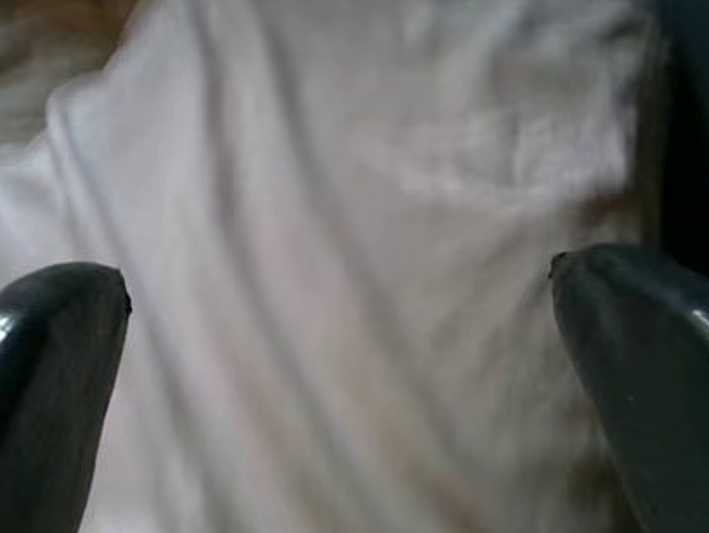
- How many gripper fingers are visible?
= Two
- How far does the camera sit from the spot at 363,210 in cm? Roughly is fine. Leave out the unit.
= 34
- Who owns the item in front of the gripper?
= I can't tell who owns it from the photo.
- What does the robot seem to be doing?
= Reaching toward some pale fabric
